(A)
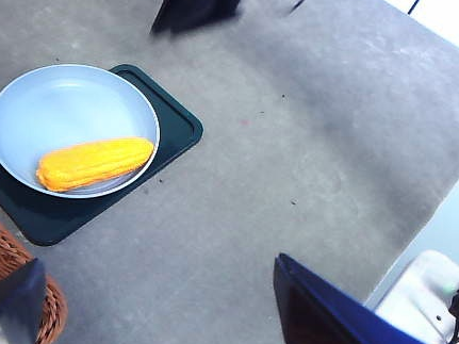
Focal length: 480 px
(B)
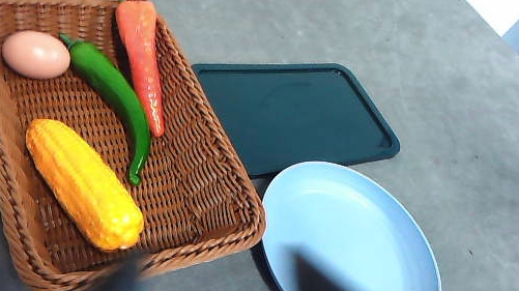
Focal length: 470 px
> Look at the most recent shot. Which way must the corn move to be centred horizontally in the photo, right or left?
right
